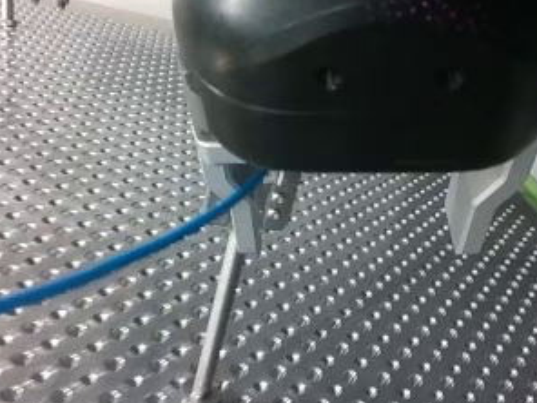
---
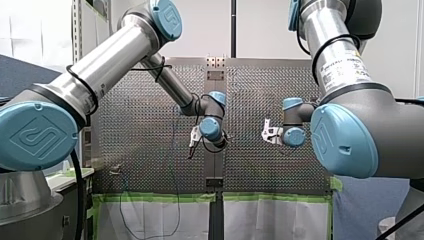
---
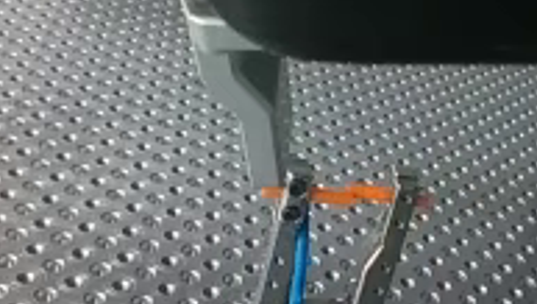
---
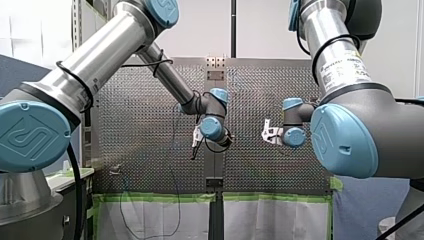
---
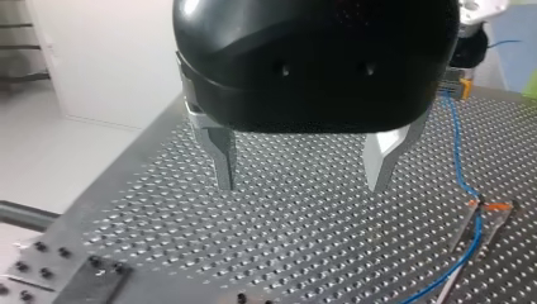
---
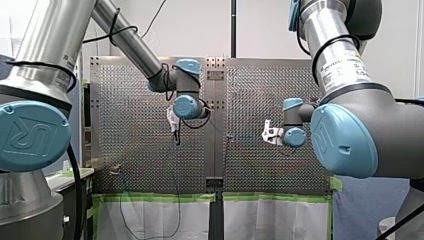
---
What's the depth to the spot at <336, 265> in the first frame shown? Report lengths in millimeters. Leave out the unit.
377

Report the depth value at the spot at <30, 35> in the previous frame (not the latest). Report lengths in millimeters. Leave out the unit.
1903

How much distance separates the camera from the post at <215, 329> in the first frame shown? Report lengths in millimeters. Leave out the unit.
232

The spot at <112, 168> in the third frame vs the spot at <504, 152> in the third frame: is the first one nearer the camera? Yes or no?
Yes

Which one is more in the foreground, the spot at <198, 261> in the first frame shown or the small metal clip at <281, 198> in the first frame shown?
small metal clip at <281, 198> in the first frame shown

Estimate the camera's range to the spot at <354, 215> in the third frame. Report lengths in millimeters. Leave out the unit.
473

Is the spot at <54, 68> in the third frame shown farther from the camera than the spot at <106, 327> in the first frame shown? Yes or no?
Yes

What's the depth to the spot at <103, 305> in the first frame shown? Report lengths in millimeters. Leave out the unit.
298

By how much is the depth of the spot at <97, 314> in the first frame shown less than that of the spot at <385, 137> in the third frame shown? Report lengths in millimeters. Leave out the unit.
266

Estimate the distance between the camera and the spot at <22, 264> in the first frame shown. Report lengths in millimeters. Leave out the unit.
312

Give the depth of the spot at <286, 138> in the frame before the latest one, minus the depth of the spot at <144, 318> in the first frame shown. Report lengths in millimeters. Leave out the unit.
361

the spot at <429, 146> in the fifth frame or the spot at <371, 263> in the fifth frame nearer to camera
spot at <371, 263> in the fifth frame

